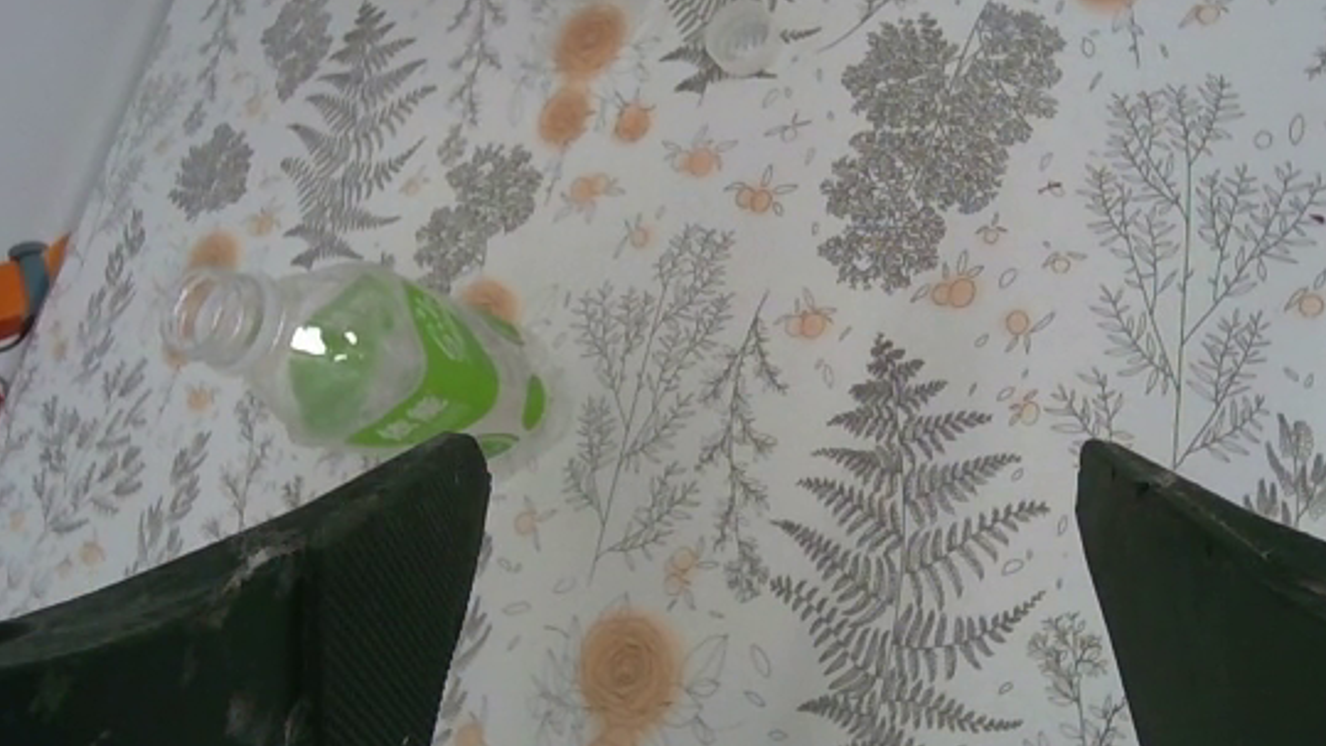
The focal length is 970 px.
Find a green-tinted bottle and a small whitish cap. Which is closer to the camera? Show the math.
Green-tinted bottle: at (372, 365), depth ≈ 31.8 cm
Small whitish cap: at (736, 40), depth ≈ 42.7 cm
Comparison: 31.8 < 42.7
Closer: green-tinted bottle
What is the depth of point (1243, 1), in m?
0.356
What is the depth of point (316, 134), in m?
0.525
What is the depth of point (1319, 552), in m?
0.099
